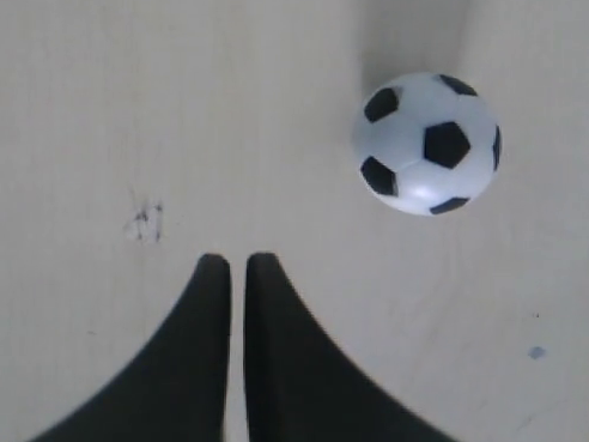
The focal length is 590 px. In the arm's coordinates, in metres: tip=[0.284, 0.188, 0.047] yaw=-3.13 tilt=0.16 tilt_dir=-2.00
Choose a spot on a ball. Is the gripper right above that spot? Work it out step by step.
Ball: pixel (426, 144)
Where the gripper would land: (228, 213)
Error right in the image ≈ 0.042 m
Error up in the image ≈ 0.028 m
Image right, in the arm's axes = (cos(yaw), sin(yaw)) = (cos(-3.13), sin(-3.13)) = (-1.000, -0.012)
Image up, in the arm's axes = (-sin(yaw), cos(yaw)) = (0.012, -1.000)
Move = error right * image right + error up * image up = 0.042 * (-1.000, -0.012) + 0.028 * (0.012, -1.000) = (-0.042, -0.029) m
Target = tip + move = (0.284, 0.188) + (-0.042, -0.029) = (0.242, 0.159) m
Length of the move = sqrt((-0.042)^2 + (-0.029)^2) = 0.051 m
Lined up (within 0.02 m)? 0.051 >= 0.02, so no
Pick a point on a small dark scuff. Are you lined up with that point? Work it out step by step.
Small dark scuff: pixel (145, 222)
Where the gripper would land: (228, 213)
Error right in the image ≈ -0.023 m
Error up in the image ≈ -0.003 m
Image right, in the arm's axes = (cos(yaw), sin(yaw)) = (cos(-3.13), sin(-3.13)) = (-1.000, -0.012)
Image up, in the arm's axes = (-sin(yaw), cos(yaw)) = (0.012, -1.000)
Move = error right * image right + error up * image up = -0.023 * (-1.000, -0.012) + (-0.003) * (0.012, -1.000) = (0.023, 0.003) m
Target = tip + move = (0.284, 0.188) + (0.023, 0.003) = (0.307, 0.191) m
Length of the move = sqrt(0.023^2 + 0.003^2) = 0.023 m
Lined up (within 0.02 m)? 0.023 >= 0.02, so no
